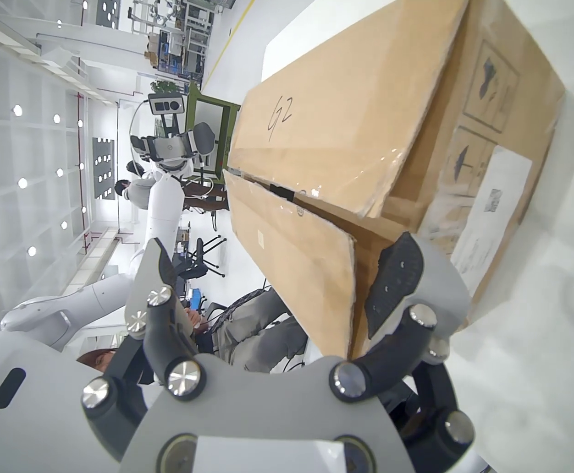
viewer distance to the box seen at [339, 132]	5.2in
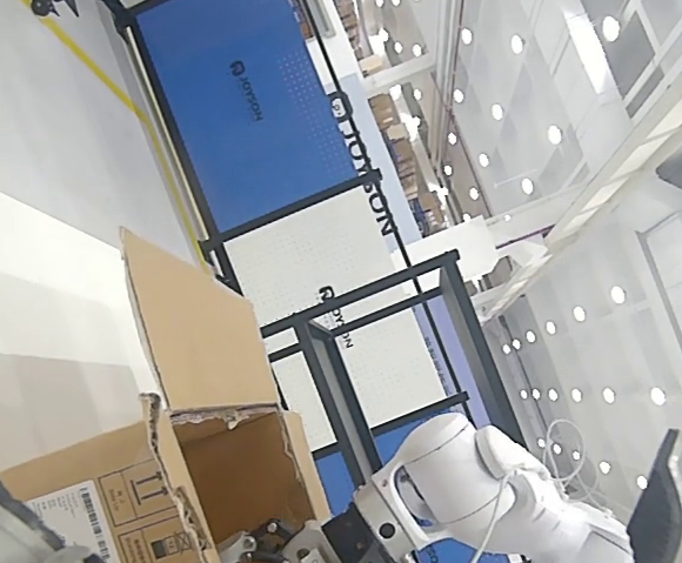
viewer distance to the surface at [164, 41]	154.8in
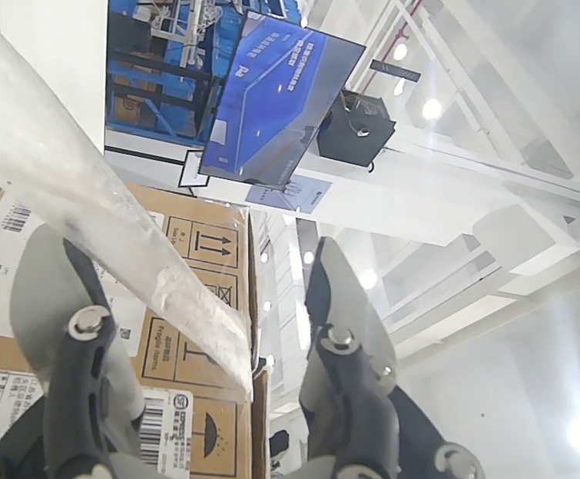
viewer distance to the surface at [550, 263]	156.2in
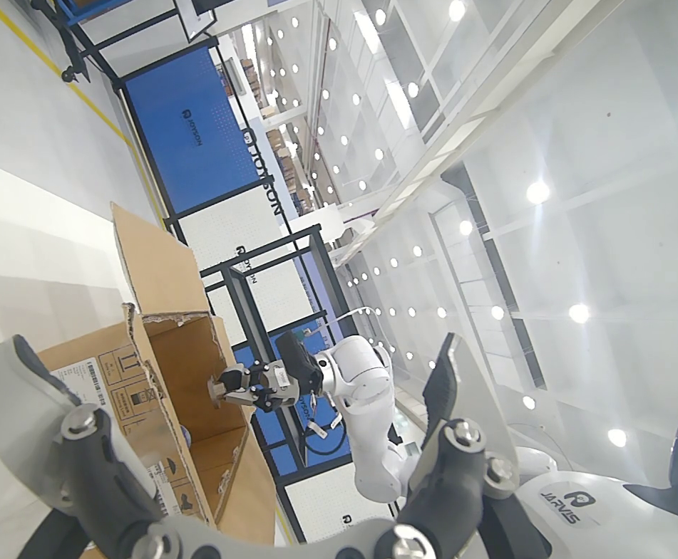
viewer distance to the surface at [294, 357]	19.2in
